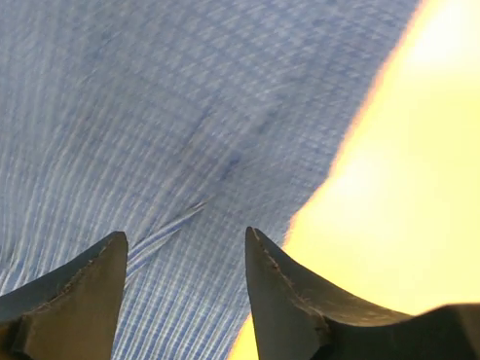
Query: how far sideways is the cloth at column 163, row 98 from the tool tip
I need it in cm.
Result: left by 1.2 cm
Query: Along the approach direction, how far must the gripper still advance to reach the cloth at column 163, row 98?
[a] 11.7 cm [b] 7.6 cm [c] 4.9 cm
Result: b
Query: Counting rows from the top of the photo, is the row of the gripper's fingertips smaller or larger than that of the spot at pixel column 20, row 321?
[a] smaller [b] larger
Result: a
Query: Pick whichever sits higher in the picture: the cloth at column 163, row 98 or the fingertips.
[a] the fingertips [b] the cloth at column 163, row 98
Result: b
